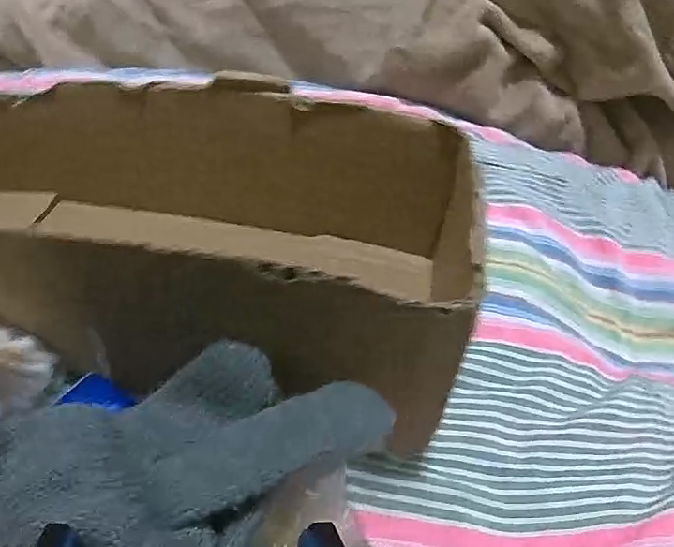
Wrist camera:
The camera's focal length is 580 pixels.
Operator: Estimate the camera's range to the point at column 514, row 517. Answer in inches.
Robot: About 7.2 in.
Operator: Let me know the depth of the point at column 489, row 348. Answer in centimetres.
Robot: About 23.7 cm.
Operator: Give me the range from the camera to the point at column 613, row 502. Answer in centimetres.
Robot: About 18.7 cm.
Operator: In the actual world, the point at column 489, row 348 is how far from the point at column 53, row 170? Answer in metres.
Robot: About 0.226 m.
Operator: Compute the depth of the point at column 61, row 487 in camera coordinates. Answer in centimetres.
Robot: About 10.7 cm.
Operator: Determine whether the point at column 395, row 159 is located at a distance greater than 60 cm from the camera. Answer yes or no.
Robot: No.
